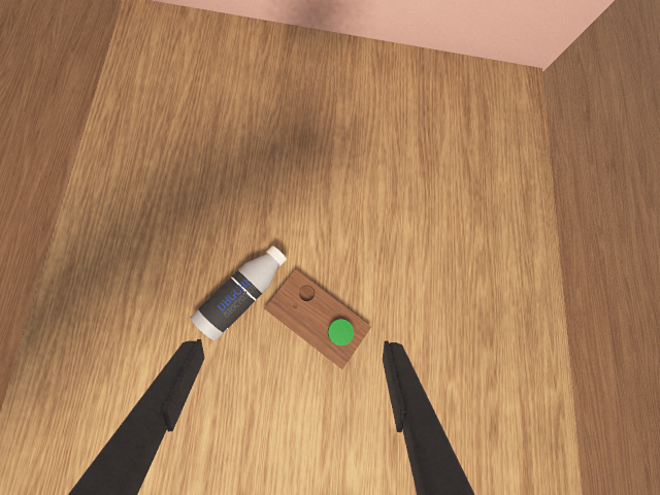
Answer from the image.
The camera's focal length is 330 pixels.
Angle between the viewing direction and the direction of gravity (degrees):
15 degrees
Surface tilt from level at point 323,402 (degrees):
0 degrees
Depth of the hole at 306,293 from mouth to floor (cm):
1.1 cm
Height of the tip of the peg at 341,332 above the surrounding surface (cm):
1.3 cm
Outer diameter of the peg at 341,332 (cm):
3.7 cm
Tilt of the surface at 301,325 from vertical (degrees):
90 degrees
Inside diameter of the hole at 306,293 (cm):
2.4 cm
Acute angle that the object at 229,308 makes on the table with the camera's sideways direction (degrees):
48 degrees
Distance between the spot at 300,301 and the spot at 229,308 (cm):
10.2 cm
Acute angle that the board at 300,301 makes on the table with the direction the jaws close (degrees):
36 degrees
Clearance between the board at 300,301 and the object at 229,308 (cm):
1.4 cm
